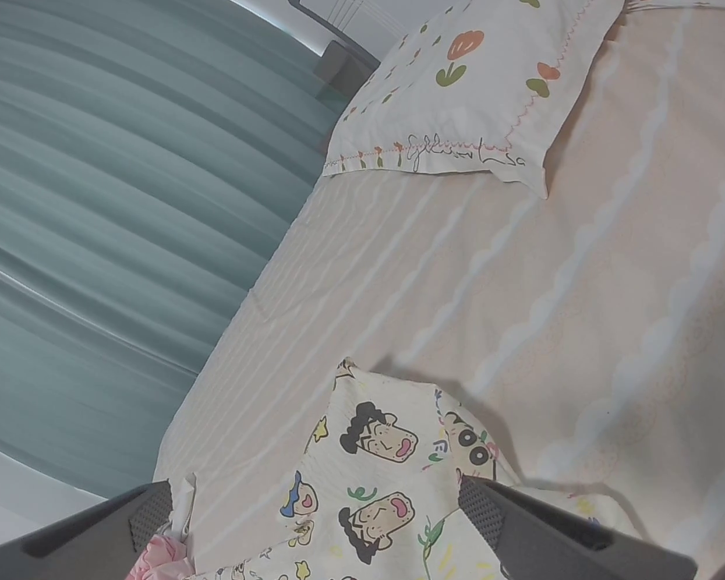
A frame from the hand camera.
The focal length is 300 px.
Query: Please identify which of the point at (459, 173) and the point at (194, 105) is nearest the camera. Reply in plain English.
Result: Looking at the point at (459, 173) and the point at (194, 105), what sits nearer the lens is the point at (459, 173).
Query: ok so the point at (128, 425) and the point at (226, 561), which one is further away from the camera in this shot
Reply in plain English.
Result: Between the point at (128, 425) and the point at (226, 561), the object deeper in the scene is the point at (128, 425).
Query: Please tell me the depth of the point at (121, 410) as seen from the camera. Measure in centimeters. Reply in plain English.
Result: Looking through the camera, the point at (121, 410) is about 134.7 cm away.
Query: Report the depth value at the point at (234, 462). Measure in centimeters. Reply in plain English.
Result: The range from the camera to the point at (234, 462) is 44.5 cm.
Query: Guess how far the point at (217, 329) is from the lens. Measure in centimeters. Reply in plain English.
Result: From the lens, the point at (217, 329) is about 140.7 cm away.
